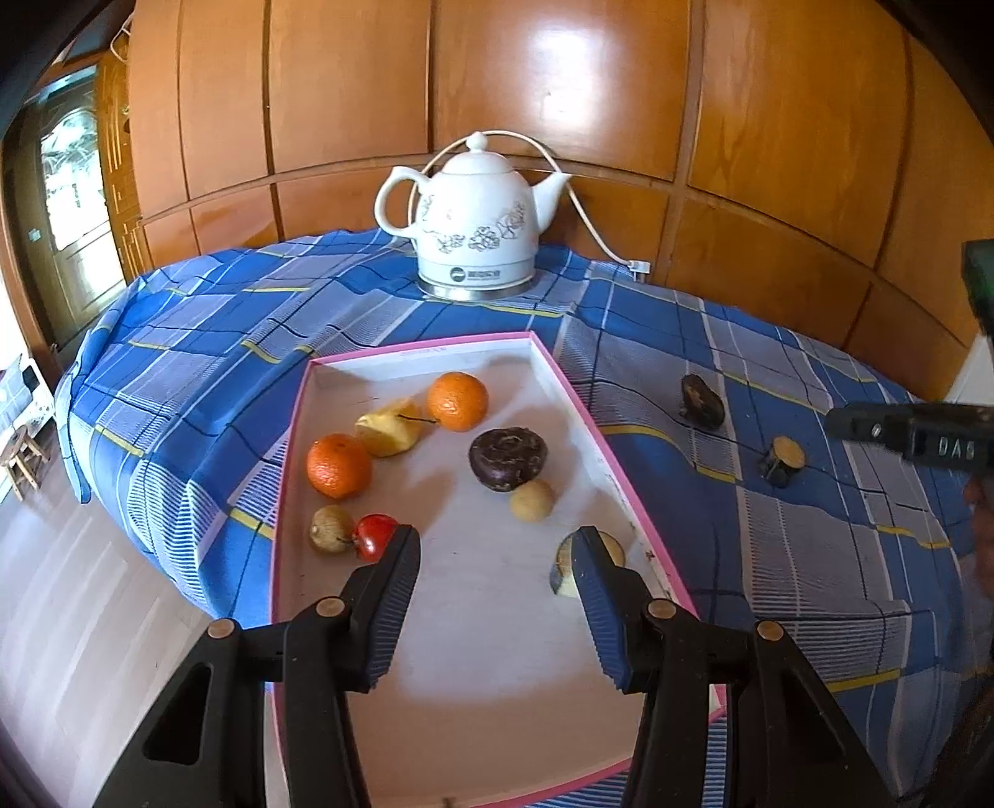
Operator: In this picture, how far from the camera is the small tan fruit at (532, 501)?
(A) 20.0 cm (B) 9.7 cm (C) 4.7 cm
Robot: (A) 20.0 cm
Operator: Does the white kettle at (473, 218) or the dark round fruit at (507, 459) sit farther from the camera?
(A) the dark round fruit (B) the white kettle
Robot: (B) the white kettle
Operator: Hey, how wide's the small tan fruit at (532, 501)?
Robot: 2.5 cm
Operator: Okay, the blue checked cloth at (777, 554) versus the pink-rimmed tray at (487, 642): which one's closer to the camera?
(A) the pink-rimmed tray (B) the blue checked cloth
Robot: (A) the pink-rimmed tray
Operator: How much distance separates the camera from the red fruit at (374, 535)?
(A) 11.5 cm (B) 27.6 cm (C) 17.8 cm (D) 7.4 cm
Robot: (C) 17.8 cm
